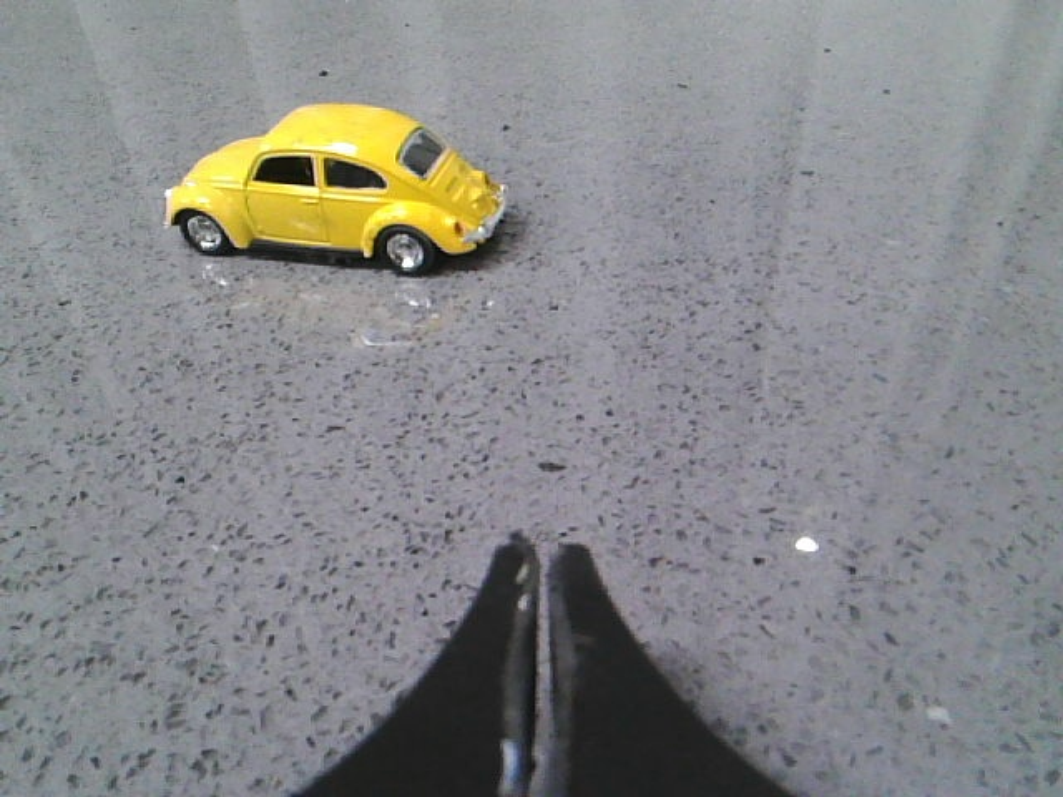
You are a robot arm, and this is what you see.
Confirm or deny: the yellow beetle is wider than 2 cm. yes
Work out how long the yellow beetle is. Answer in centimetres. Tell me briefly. Roughly 10.2 cm.
